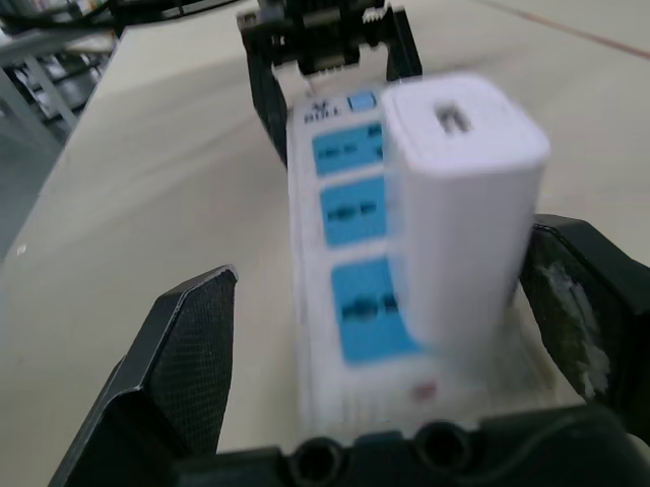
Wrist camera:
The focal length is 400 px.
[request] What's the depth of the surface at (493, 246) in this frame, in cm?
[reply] Estimated at 7.2 centimetres.
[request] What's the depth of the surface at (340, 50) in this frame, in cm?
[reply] Estimated at 20.5 centimetres.
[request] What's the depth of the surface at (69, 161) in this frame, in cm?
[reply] Estimated at 29.7 centimetres.
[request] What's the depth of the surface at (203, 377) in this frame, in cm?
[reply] Estimated at 7.6 centimetres.
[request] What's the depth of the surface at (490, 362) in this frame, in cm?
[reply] Estimated at 8.4 centimetres.
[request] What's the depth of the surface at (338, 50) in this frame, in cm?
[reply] Estimated at 20.5 centimetres.
